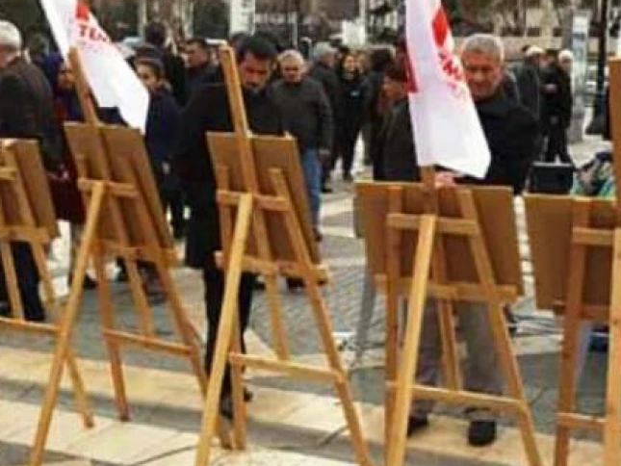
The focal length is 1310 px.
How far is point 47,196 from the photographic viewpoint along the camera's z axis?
231 inches

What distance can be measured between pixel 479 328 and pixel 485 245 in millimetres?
1298

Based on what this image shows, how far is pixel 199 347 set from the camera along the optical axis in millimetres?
5988

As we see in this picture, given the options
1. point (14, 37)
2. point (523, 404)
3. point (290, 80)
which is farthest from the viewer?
point (290, 80)

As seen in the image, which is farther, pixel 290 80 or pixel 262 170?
pixel 290 80

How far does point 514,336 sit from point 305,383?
152cm

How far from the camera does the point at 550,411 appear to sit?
6101 millimetres

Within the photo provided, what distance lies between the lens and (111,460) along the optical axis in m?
5.52

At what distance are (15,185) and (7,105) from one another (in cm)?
204

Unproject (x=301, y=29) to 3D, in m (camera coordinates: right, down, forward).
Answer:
(-0.37, -8.82, 56.75)

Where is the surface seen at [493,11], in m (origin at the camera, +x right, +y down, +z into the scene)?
(9.97, -12.11, 70.85)

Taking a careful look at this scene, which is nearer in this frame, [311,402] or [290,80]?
[311,402]

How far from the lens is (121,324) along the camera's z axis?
8.14 m

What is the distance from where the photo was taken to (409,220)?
174 inches

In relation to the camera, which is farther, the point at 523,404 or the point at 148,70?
the point at 148,70

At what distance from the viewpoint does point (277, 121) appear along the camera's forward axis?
6061 mm

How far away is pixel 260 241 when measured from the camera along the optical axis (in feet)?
16.6

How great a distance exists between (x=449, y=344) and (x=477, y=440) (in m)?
0.80

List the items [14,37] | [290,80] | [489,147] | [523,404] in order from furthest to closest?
[290,80], [14,37], [489,147], [523,404]

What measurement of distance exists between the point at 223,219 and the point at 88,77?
96 centimetres

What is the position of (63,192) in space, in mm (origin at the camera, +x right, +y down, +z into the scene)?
(-1542, -256, 8289)

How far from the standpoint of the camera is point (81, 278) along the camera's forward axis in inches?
214

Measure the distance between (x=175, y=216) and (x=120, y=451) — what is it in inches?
192
